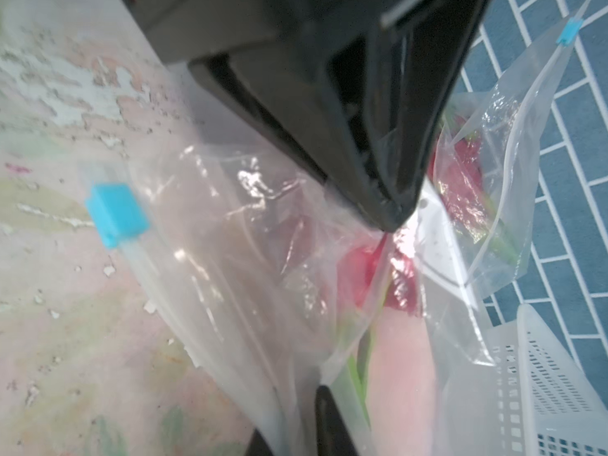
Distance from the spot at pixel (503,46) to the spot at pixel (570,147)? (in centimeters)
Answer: 16.9
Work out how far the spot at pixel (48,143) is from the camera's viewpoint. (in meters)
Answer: 0.164
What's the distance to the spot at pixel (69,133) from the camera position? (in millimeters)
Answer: 173
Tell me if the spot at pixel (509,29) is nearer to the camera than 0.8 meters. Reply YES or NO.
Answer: YES
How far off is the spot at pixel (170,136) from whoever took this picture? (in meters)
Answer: 0.217
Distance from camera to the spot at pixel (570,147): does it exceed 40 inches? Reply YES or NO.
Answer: NO
